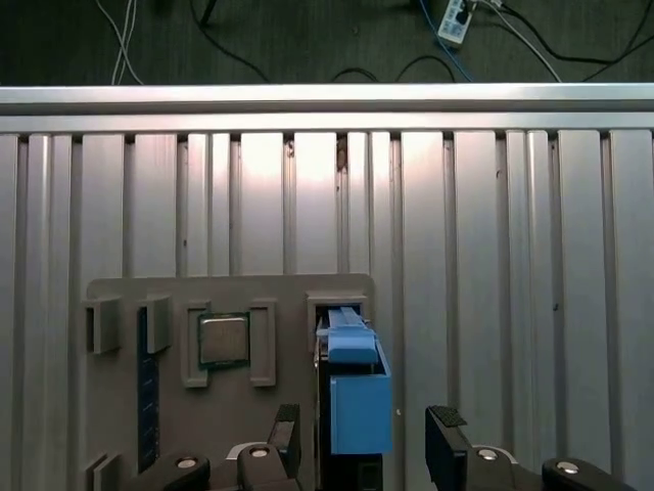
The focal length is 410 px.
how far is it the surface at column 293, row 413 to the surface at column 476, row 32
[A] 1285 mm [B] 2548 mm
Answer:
A
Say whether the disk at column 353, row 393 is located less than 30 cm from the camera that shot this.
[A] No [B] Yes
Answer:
B
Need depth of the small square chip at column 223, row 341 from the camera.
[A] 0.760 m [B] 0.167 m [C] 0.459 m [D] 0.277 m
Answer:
D
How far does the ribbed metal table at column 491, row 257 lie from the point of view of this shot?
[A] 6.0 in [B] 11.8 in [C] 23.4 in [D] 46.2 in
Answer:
B
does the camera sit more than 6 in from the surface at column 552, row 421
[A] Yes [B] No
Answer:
A
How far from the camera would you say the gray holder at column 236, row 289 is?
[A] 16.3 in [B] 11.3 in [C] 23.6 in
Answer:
B
